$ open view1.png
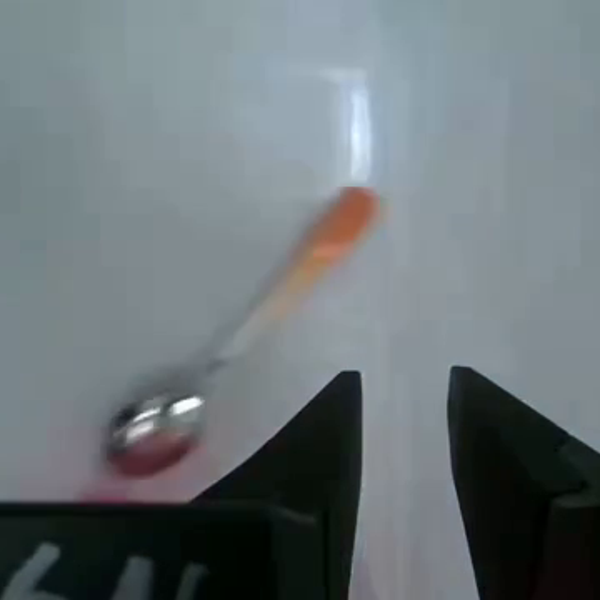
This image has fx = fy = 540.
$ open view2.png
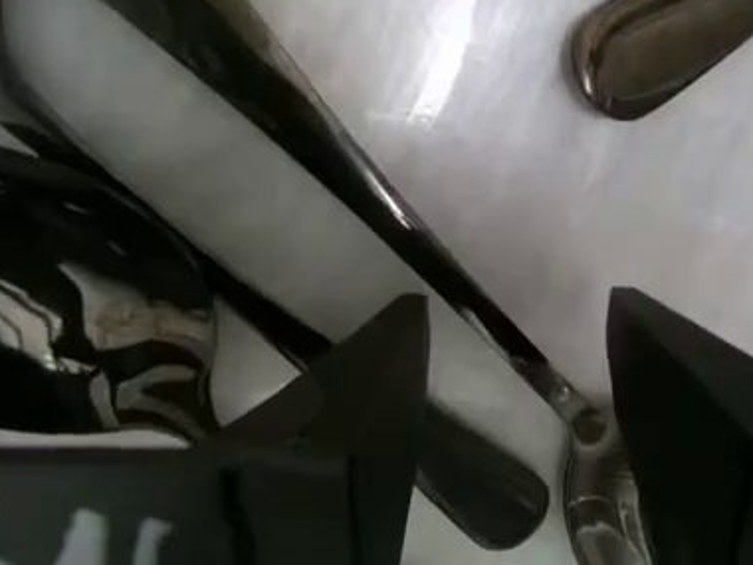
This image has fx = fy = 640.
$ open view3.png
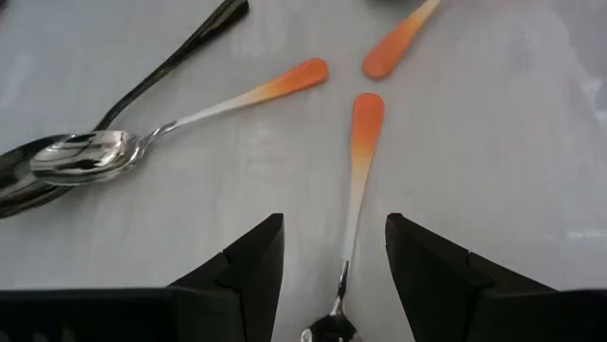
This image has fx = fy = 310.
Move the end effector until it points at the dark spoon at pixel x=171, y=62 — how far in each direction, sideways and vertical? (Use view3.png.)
9.7 cm to the left, then 5.6 cm up.
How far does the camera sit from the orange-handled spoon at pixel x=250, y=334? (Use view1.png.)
23.6 cm.
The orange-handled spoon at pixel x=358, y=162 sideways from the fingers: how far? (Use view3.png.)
1.7 cm to the right.
